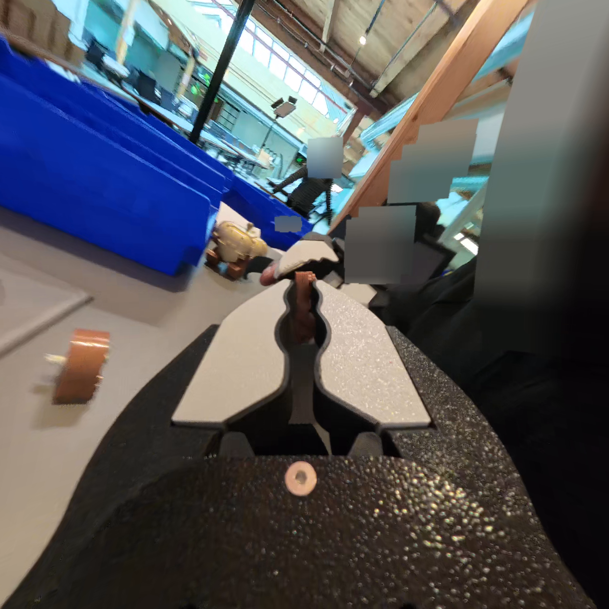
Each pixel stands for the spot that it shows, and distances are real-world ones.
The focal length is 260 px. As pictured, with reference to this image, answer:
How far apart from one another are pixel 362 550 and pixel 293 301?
9.3 cm

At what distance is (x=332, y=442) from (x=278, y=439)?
0.185 ft

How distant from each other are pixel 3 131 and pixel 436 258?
36.44 inches

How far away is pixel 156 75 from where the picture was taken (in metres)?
4.955

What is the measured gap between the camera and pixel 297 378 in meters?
0.273

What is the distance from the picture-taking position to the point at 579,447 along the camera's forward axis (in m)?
0.190

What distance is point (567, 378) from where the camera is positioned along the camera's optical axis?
220 mm

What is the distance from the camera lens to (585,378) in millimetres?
212

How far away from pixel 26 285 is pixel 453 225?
145.39 inches

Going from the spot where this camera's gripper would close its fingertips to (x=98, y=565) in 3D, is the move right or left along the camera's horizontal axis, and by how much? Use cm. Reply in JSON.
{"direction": "left", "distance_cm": 3.1}

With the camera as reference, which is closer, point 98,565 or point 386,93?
point 98,565

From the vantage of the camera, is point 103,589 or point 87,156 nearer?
point 103,589

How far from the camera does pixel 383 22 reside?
352.0 centimetres

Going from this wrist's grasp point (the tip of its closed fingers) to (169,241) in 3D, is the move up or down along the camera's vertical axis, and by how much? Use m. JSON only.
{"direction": "up", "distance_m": 0.055}

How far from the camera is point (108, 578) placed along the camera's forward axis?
38mm

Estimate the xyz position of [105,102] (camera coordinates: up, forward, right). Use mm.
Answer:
(274, 347, -270)

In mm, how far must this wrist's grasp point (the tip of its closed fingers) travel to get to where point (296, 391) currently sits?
149

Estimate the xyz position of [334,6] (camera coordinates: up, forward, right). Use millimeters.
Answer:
(4202, 3603, 423)

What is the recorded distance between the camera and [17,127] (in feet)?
0.648

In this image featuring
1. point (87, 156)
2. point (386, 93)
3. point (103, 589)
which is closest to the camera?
point (103, 589)

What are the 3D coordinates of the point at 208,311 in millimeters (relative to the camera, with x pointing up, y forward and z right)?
(-7, 281, -106)

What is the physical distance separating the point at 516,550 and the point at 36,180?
351 millimetres

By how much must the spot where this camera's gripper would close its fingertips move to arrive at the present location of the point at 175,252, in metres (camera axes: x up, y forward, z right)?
(0.045, 0.132, -0.137)

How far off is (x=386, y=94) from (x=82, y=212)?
6031 mm

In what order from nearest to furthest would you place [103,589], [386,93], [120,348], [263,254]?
1. [103,589]
2. [120,348]
3. [263,254]
4. [386,93]

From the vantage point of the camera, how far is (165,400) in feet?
0.221

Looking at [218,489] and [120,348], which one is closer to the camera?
[218,489]
